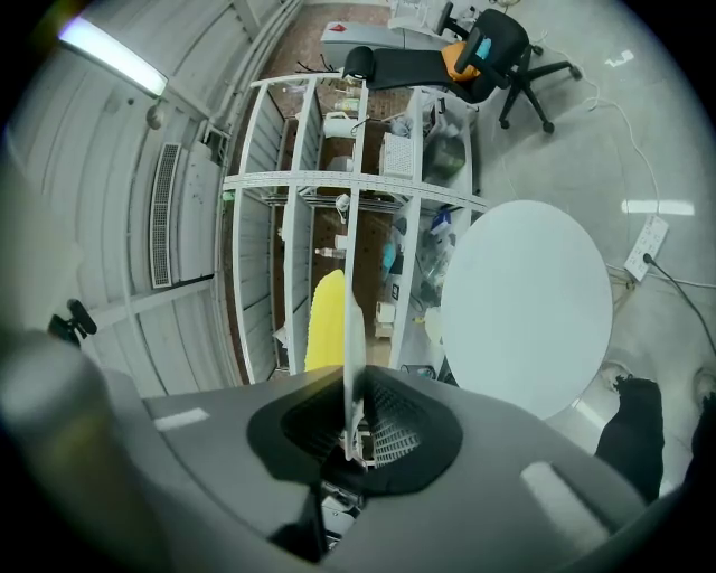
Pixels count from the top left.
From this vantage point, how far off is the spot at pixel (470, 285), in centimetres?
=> 41.9 centimetres
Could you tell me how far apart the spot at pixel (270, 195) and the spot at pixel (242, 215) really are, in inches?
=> 22.9 inches
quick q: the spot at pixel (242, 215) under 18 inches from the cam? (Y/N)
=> N
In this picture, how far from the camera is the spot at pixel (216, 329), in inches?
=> 66.8 inches
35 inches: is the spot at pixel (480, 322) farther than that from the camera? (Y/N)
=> N
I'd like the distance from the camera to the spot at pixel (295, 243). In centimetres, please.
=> 123.7 centimetres
